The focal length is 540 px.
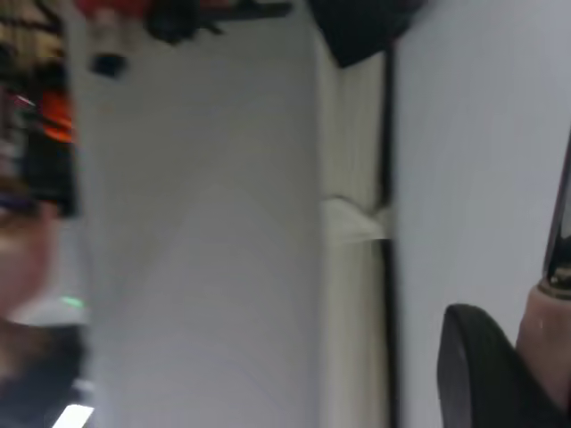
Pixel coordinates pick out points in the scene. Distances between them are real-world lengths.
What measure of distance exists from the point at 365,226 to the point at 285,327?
0.34m

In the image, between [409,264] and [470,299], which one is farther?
[409,264]

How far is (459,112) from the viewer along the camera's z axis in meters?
0.80

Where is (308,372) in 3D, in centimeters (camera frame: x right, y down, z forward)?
(4.0, 36.9, 132.9)

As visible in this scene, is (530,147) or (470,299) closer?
(530,147)

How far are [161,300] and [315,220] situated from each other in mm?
402

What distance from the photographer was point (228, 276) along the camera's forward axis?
4.169ft

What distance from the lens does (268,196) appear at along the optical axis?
1.29 m

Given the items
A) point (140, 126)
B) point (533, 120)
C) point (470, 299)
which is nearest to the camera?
point (533, 120)

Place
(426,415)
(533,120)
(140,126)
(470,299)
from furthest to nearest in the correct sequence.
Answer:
1. (140,126)
2. (426,415)
3. (470,299)
4. (533,120)

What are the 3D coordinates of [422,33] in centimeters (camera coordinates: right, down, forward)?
(21.6, -31.0, 91.1)

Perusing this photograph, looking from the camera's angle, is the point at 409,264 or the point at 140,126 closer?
the point at 409,264

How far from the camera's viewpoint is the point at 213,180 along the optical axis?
1.26 metres

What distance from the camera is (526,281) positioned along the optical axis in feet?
2.12

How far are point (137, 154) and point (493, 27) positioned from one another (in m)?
0.80

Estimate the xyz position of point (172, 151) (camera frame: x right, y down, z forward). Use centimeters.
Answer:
(-26.8, -15.7, 123.4)

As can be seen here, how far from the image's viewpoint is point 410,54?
3.180 ft

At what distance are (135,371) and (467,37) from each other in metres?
0.96

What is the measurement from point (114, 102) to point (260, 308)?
22.52 inches

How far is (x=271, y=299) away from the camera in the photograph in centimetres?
129.8

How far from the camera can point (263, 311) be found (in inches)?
50.96

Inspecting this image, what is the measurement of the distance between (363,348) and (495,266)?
53.9 centimetres

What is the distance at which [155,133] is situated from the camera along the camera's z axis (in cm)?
122.4
